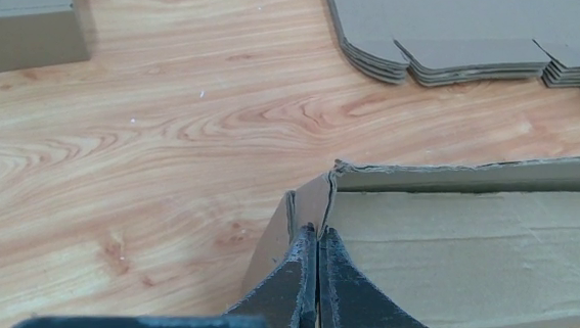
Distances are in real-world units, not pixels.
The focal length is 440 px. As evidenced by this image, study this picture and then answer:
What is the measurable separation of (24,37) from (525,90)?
19.43 inches

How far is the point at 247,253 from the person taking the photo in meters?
0.351

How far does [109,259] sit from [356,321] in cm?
29.9

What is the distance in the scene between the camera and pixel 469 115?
458 mm

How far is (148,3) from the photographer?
44.6cm

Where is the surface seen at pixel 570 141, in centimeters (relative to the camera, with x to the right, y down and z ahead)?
(31.2, -2.6, 47.0)

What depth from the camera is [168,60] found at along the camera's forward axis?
42.1 cm

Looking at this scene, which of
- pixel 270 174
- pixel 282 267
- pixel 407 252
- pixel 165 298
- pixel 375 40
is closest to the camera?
pixel 282 267

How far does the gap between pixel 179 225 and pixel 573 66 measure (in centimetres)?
45.1

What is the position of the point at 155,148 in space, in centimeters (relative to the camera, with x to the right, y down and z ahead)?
(-11.1, -1.2, 37.8)

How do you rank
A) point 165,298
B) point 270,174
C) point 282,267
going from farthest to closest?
1. point 270,174
2. point 165,298
3. point 282,267

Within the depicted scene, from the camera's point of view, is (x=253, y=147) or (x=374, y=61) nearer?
(x=253, y=147)

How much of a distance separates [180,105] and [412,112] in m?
0.226

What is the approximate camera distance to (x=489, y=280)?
0.181 meters

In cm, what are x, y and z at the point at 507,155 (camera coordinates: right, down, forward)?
(22.7, -0.9, 44.4)

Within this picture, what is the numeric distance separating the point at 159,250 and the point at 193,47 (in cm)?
19.9

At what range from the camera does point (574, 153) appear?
46.9 centimetres

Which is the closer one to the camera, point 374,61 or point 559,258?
point 559,258

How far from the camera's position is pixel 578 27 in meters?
0.543

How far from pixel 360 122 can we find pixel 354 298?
1.163 feet

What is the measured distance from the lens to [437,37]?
48.2 centimetres

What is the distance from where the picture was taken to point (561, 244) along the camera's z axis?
19.6 centimetres

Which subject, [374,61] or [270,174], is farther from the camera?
[374,61]
